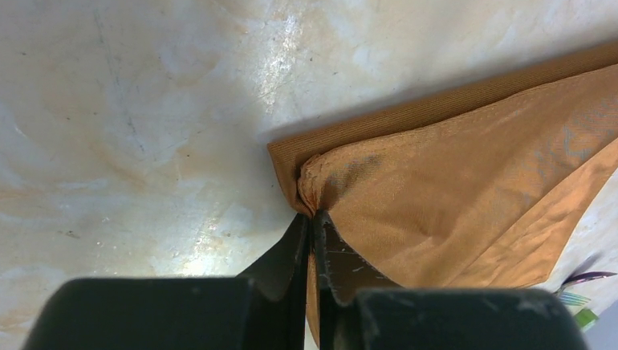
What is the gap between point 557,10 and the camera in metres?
0.135

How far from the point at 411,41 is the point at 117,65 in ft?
0.298

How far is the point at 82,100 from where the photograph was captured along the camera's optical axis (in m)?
0.090

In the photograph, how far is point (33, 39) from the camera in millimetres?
79

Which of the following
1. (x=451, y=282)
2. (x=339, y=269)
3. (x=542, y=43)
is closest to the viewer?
(x=339, y=269)

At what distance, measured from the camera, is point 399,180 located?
0.510 ft

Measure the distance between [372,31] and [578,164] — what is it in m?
0.181

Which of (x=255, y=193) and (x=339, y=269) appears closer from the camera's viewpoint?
(x=339, y=269)

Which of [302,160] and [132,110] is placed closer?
[132,110]

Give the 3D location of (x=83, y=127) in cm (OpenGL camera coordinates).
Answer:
(-6.1, 1.3, -9.4)

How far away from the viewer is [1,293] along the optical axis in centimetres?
11.6

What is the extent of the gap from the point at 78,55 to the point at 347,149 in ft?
0.289

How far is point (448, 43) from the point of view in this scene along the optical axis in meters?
0.124

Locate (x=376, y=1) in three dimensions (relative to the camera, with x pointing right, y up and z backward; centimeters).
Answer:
(2.1, 5.3, -10.4)

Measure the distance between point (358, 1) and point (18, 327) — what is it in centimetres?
16.5

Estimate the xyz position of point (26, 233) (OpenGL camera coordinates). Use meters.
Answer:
(-0.087, -0.018, -0.106)

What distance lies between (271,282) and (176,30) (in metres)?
0.067

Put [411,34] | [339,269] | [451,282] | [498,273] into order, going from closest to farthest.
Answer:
[339,269] < [411,34] < [451,282] < [498,273]

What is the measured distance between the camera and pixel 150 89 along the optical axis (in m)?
0.095

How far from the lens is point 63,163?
9.8cm

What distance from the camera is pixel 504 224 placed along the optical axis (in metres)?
0.221

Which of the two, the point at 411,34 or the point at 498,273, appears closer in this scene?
the point at 411,34

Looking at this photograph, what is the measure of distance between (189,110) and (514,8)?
0.399ft
